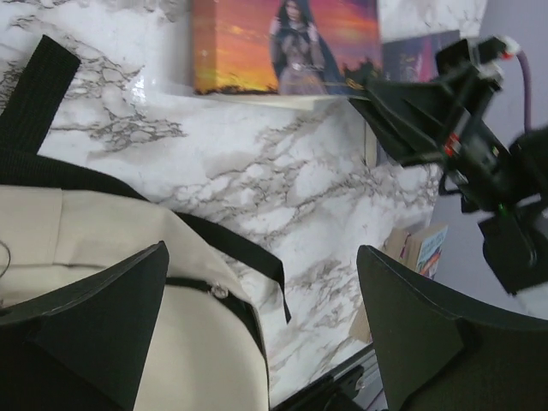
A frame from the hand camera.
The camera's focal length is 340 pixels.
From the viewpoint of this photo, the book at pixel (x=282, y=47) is 244 mm away.
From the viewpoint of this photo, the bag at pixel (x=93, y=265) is 228 mm away.
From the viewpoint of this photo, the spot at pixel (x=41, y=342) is 69 mm away.
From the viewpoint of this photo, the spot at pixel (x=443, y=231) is 623 mm away.
